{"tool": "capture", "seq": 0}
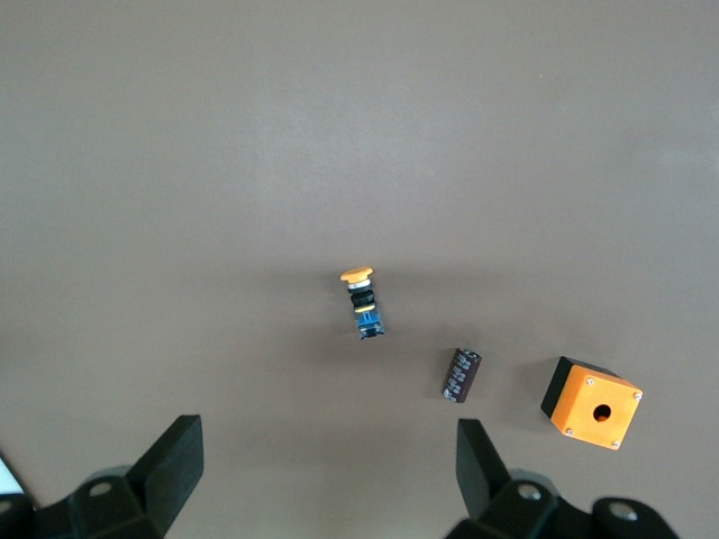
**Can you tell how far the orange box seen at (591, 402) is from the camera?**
Estimated at 49.3 cm.

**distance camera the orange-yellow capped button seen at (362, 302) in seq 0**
50.6 cm, roughly.

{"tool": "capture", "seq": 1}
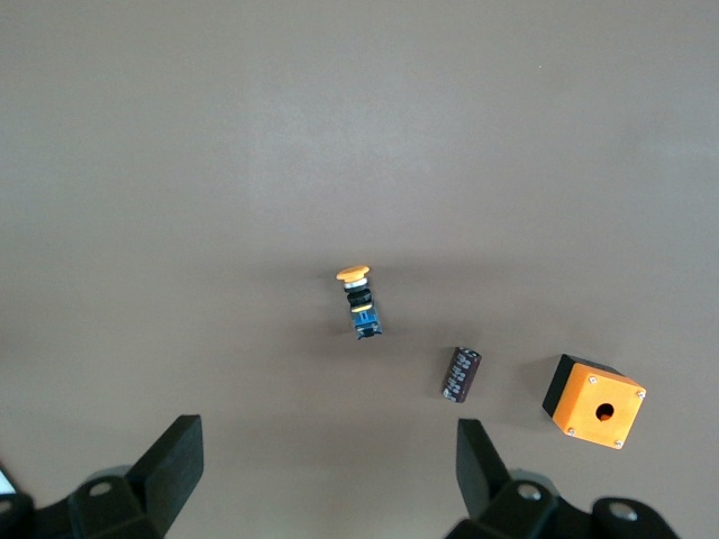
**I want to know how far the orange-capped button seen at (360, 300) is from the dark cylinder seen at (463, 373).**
15.1 cm

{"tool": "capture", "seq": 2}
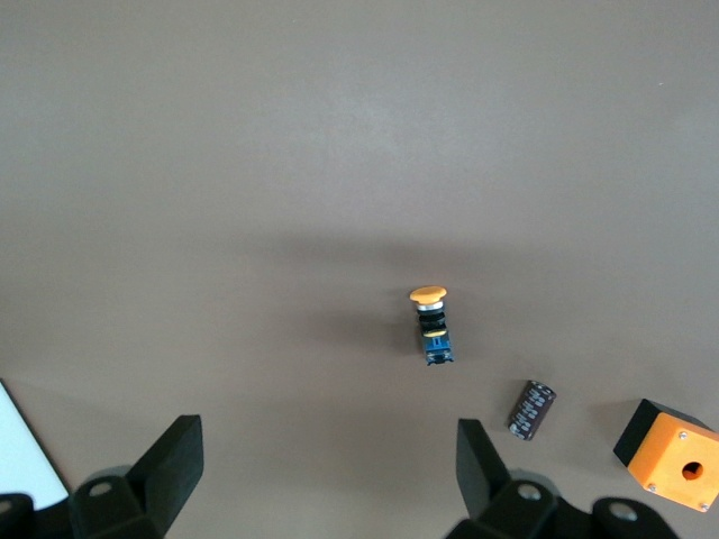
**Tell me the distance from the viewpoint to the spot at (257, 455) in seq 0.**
The spot at (257, 455) in seq 0 sits about 56.9 cm away.

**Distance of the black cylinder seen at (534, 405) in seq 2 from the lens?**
47.6 cm or so.

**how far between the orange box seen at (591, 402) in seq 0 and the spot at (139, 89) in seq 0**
Close to 62.9 cm.

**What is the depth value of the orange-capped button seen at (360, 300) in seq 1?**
It's roughly 49.4 cm from the lens.

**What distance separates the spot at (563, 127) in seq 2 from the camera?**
Around 43.9 cm.

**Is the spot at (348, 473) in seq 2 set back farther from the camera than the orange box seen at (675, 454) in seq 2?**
yes

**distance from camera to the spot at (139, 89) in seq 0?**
49.4 cm.

